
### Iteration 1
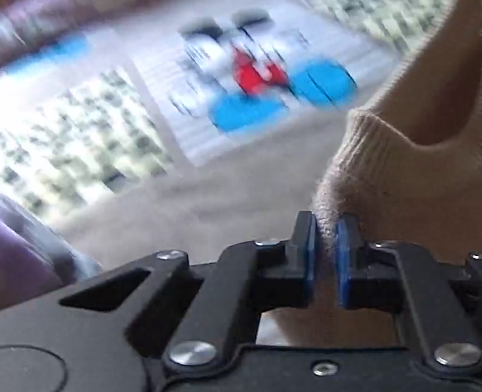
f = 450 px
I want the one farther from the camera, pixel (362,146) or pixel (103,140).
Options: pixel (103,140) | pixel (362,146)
pixel (103,140)
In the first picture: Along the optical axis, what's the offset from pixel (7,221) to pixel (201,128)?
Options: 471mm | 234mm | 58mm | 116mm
234mm

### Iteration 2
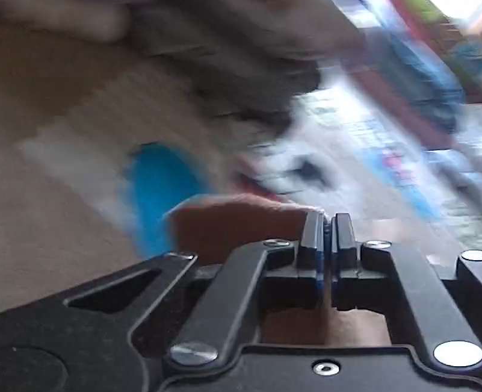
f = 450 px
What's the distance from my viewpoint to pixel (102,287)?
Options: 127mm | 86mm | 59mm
86mm
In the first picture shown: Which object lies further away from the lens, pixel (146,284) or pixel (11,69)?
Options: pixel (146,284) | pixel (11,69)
pixel (11,69)
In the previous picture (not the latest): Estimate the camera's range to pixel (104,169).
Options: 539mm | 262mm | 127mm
539mm
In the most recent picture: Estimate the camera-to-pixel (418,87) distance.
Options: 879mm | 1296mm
1296mm
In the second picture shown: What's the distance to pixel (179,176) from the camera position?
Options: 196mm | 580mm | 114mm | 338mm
338mm
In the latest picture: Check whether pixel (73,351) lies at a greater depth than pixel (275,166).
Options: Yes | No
No
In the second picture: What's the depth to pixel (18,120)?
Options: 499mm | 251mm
251mm
